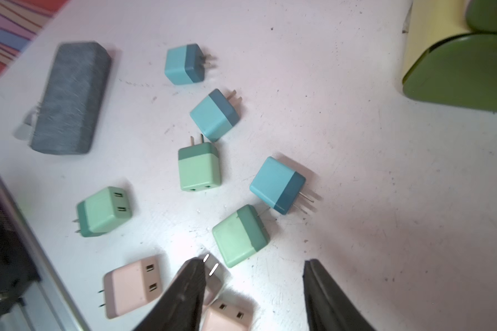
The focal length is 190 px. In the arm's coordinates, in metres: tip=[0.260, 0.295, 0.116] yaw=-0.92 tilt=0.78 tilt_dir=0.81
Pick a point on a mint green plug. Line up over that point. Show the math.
Mint green plug: pixel (241, 235)
Going straight down, the gripper lands at: (275, 248)
Error right in the picture ≈ -0.030 m
Error up in the picture ≈ 0.012 m
Picture right, in the arm's axes = (cos(yaw), sin(yaw)) = (cos(-0.92), sin(-0.92)) = (0.606, -0.796)
Picture up, in the arm's axes = (-sin(yaw), cos(yaw)) = (0.796, 0.606)
Move = error right × picture right + error up × picture up = -0.030 × (0.606, -0.796) + 0.012 × (0.796, 0.606) = (-0.009, 0.031) m
Target = tip + move = (0.260, 0.295) + (-0.009, 0.031) = (0.251, 0.326) m
Distance to move = √((-0.009)² + 0.031²) = 0.032 m
Already lined up (within 0.02 m)? 0.032 ≥ 0.02, so no
